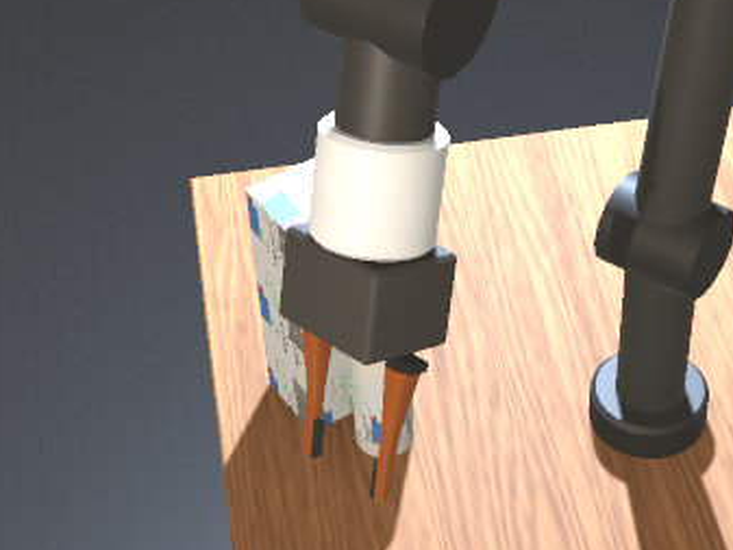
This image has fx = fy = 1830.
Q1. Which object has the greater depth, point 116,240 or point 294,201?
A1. point 116,240

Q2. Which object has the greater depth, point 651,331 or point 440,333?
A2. point 651,331

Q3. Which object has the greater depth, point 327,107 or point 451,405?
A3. point 327,107

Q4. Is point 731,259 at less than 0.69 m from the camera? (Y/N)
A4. N.

